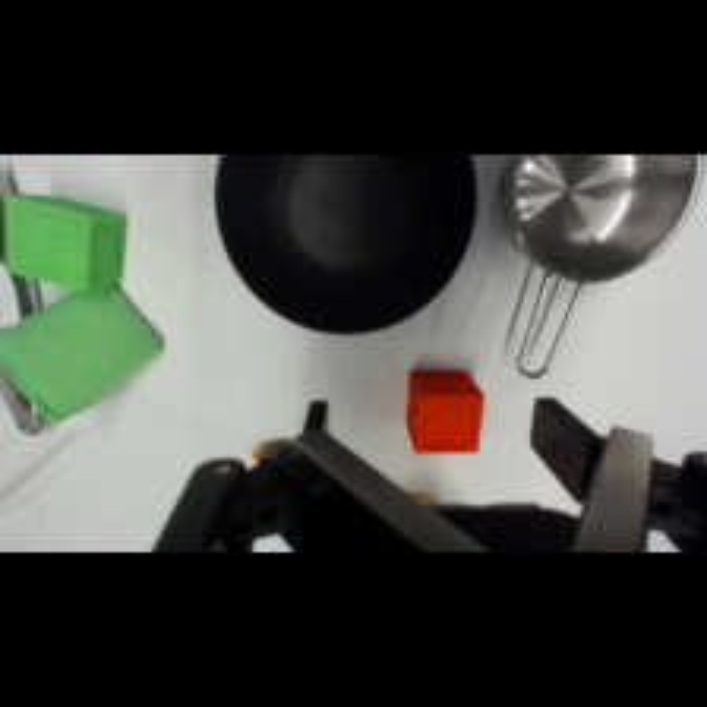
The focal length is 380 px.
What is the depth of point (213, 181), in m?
0.308
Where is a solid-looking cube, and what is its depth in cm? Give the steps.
Pixel: (446, 408)
Edge pixels: (445, 370), (445, 452)
Size in the image = 452 − 370 = 82 px
Real size ≈ 7.4 cm
Distance from the camera = focal length × real size / size in the image = 380 × 7.4 / 82 = 34.3 cm
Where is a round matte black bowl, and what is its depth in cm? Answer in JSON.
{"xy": [345, 238], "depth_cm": 31.9}
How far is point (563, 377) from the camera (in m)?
0.366
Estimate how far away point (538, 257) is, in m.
0.287
